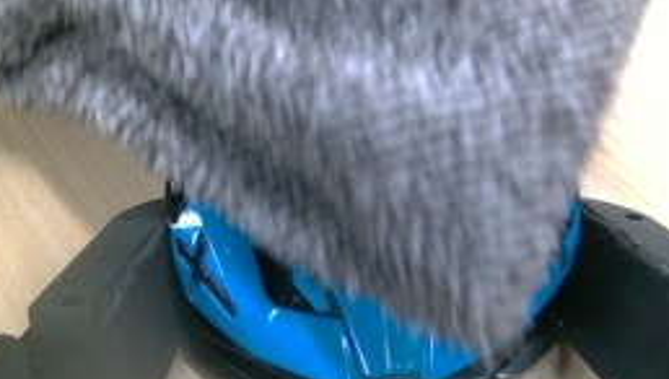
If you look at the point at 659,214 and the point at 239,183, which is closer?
the point at 239,183

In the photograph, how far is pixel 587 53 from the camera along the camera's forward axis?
0.067m

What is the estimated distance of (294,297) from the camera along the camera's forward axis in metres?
0.073

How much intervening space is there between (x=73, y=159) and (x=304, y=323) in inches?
3.01

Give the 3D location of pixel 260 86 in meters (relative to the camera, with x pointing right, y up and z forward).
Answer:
(-0.009, 0.013, 0.072)

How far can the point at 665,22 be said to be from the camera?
0.475 feet

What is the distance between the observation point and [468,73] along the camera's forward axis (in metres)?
0.069

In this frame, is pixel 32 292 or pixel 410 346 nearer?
pixel 410 346

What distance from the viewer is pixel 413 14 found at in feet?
0.234

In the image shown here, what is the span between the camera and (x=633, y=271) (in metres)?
0.074

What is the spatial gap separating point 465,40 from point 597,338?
4.7 cm

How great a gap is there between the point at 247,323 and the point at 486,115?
39 mm

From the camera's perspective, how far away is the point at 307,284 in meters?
0.074

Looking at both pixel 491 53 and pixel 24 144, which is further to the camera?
pixel 24 144

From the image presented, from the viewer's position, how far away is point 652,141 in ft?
0.411

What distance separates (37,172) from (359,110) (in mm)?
84

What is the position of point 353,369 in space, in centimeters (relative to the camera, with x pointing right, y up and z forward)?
(0.2, -2.3, 7.1)

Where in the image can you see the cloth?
(294, 58)
